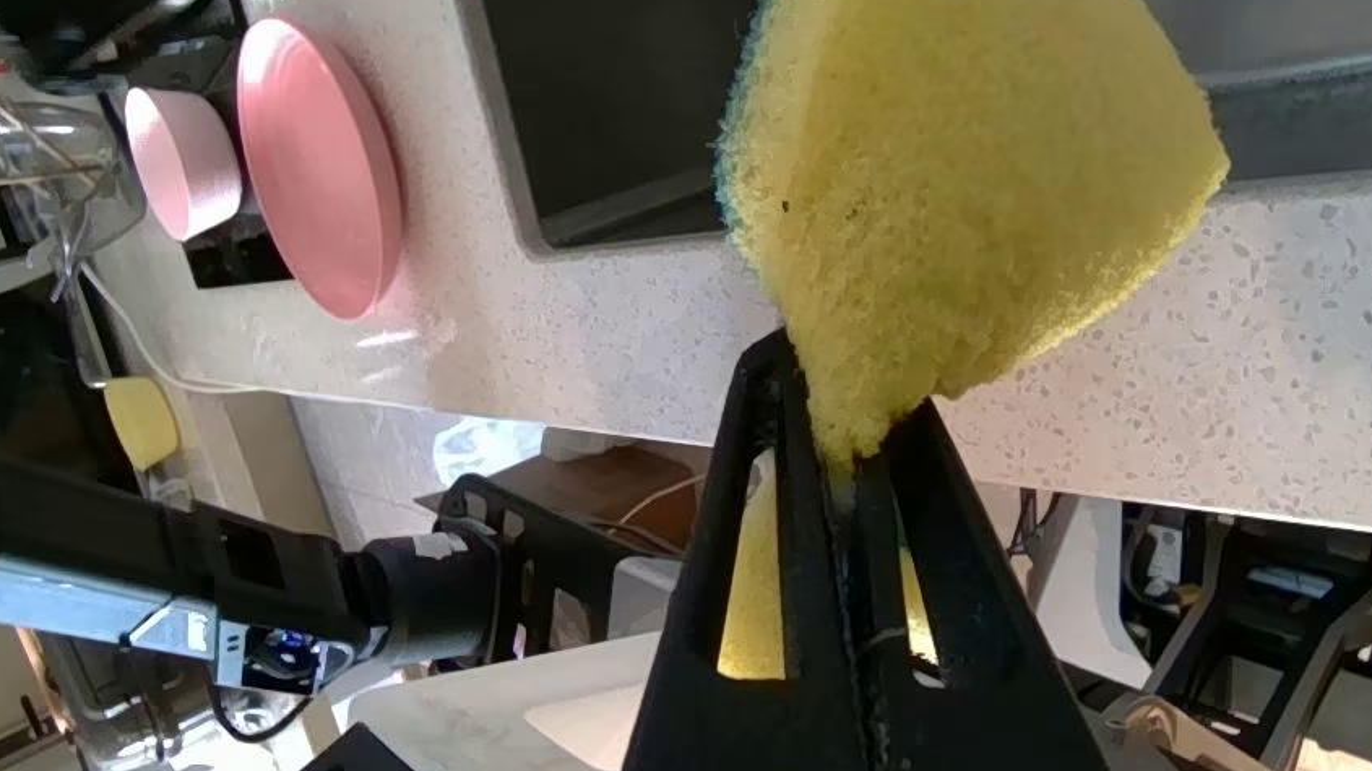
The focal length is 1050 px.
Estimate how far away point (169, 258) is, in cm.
108.8
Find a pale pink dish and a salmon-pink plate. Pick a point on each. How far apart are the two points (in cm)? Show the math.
Pale pink dish: pixel (176, 161), depth ≈ 81.2 cm
Salmon-pink plate: pixel (319, 190), depth ≈ 72.3 cm
Difference across the image ≈ 15.2 cm
Depth difference = 81.2 - 72.3 = 8.9 cm
Total distance = sqrt(difference across the image^2 + depth difference^2) = sqrt(15.2^2 + 8.9^2) = 17.6 cm
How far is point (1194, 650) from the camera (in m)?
0.962
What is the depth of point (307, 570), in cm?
62.8
